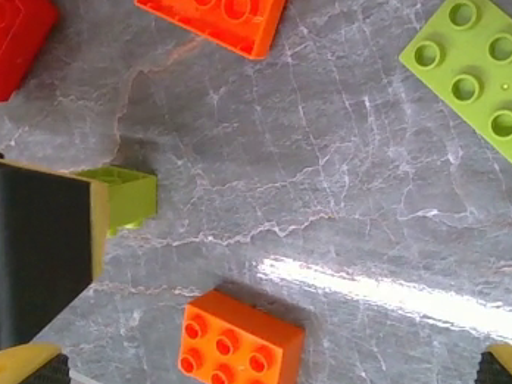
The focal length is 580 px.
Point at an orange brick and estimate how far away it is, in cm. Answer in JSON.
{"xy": [242, 352], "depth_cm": 22.8}
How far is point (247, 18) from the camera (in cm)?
21.4
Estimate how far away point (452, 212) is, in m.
0.196
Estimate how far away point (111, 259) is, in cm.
28.9
